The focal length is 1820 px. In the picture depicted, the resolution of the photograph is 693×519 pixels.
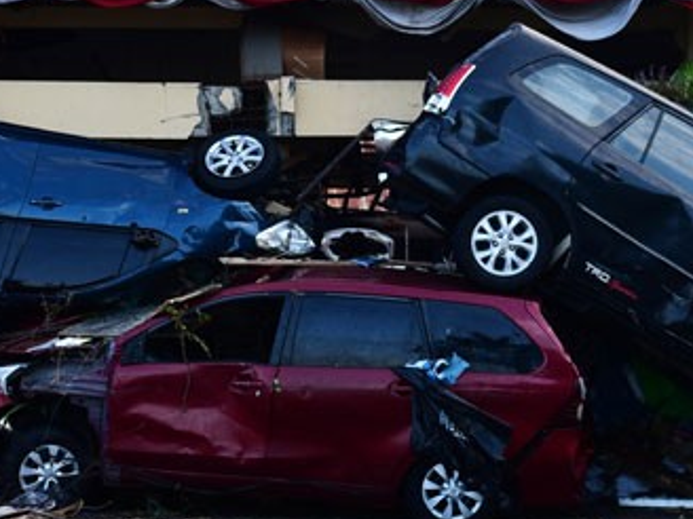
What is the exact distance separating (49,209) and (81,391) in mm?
2063

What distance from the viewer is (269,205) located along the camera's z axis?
44.5ft

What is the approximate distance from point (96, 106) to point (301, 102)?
168 cm

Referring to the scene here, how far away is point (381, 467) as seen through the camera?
11.3 metres

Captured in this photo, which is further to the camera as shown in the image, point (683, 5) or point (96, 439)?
point (683, 5)

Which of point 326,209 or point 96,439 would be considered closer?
point 96,439

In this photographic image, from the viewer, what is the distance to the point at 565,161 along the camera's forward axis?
39.3 feet

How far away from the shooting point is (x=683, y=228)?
1192 centimetres

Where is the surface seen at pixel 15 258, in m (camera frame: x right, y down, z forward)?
(-2.34, -0.01, 12.78)

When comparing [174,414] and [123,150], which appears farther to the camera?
[123,150]

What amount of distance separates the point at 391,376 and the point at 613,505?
2295 mm

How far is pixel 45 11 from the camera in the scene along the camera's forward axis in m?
16.5

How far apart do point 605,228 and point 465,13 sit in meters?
4.46

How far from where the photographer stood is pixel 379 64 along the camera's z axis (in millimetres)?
17600

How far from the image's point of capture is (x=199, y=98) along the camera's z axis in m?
14.8

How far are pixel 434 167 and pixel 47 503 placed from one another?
3364 millimetres

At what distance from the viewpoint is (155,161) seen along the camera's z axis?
1340 centimetres

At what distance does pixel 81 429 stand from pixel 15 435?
0.42m

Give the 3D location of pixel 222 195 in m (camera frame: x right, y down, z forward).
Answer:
(-0.91, -0.47, 13.29)

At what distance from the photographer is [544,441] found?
11288 mm

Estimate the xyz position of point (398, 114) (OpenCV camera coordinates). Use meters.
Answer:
(0.42, -1.19, 15.03)
